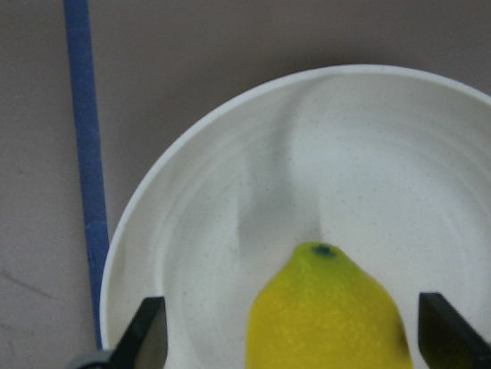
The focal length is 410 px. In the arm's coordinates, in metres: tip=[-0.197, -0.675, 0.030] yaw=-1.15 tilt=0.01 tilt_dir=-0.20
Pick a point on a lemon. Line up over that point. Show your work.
Lemon: pixel (328, 316)
Going straight down, the gripper lands at: (290, 307)
Gap right in the picture ≈ 0.010 m
Gap up in the picture ≈ 0.010 m (as if seen from straight overhead; perspective puts the point's pixel below the landing spot)
Picture right, in the arm's axes = (cos(yaw), sin(yaw)) = (cos(-1.15), sin(-1.15)) = (0.408, -0.913)
Picture up, in the arm's axes = (-sin(yaw), cos(yaw)) = (0.913, 0.408)
Move = gap right × picture right + gap up × picture up = 0.010 × (0.408, -0.913) + 0.010 × (0.913, 0.408) = (0.013, -0.005) m
New position = tip + move = (-0.197, -0.675) + (0.013, -0.005) = (-0.184, -0.680) m
Length of the move = √(0.013² + (-0.005)²) = 0.014 m
Lined up before moving (within 0.02 m)? 0.014 < 0.02, so yes
